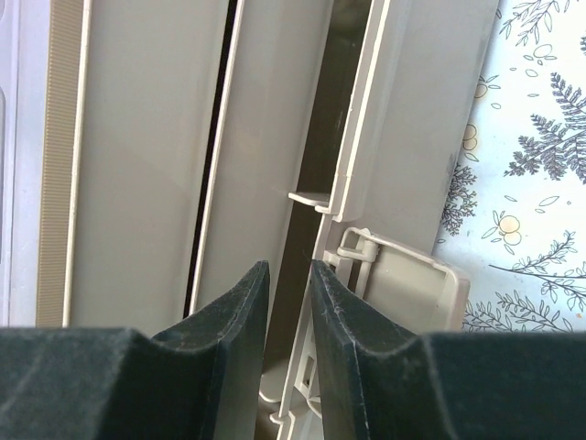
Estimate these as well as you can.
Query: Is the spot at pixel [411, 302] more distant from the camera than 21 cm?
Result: no
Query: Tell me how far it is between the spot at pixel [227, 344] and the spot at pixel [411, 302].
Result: 8.5 cm
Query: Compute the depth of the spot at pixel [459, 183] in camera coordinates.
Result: 21.6 cm
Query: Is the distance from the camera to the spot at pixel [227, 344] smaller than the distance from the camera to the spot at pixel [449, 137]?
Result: yes
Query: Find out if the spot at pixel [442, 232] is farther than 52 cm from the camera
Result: no
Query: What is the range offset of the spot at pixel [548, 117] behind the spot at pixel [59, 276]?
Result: 2.6 cm
